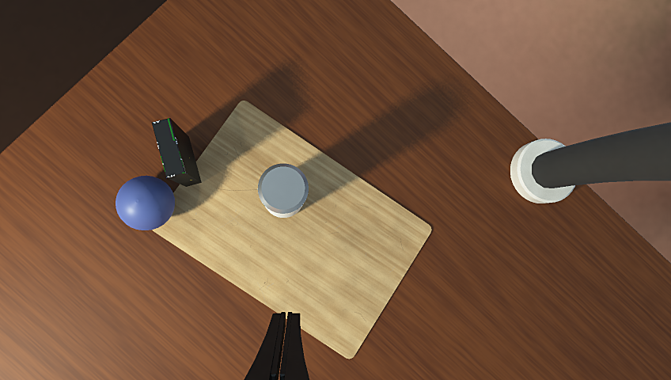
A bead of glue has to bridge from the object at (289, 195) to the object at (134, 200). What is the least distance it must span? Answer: 10.7 cm
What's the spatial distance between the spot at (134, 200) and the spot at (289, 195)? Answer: 18.8 cm
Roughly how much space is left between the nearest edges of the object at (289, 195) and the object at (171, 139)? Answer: 8.2 cm
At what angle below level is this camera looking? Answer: 82°
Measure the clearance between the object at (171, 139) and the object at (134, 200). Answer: 1.3 cm
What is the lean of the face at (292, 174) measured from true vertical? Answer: 89°
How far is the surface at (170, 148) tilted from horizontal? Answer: 0°
